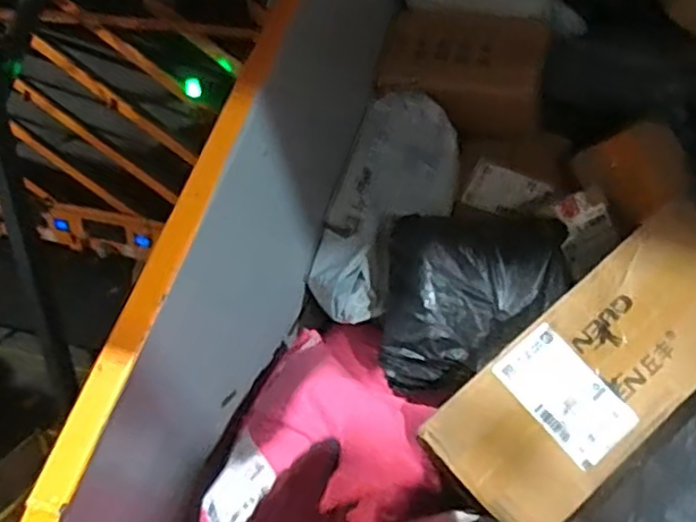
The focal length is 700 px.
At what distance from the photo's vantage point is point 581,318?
695mm

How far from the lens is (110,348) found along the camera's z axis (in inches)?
23.48

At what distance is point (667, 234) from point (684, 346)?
0.120 meters

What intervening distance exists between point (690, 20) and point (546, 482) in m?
0.622

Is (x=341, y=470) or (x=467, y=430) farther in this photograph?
(x=467, y=430)

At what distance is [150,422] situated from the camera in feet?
2.179

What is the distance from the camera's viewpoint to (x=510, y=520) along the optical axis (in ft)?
2.060

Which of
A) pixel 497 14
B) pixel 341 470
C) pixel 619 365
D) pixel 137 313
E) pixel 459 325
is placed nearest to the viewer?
pixel 341 470

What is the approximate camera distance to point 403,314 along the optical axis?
0.788m

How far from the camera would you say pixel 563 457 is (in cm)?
64.8

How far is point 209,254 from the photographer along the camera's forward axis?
0.676m

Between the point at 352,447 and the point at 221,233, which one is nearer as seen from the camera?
the point at 352,447

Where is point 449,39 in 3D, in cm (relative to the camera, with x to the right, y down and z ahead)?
(13.7, -30.0, 93.4)

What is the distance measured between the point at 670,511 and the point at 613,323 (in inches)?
7.18

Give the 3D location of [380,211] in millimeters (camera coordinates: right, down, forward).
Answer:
(43, -65, 910)

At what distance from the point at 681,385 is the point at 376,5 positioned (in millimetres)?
610

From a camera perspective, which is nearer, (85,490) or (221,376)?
(85,490)

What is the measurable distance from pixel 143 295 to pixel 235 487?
7.55 inches

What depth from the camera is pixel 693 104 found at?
94.4cm

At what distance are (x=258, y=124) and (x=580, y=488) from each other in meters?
0.464

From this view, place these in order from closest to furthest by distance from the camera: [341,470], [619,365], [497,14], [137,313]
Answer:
1. [341,470]
2. [137,313]
3. [619,365]
4. [497,14]

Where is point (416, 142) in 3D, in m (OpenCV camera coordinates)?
(0.092, -0.160, 0.935)

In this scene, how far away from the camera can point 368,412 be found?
1.881 feet
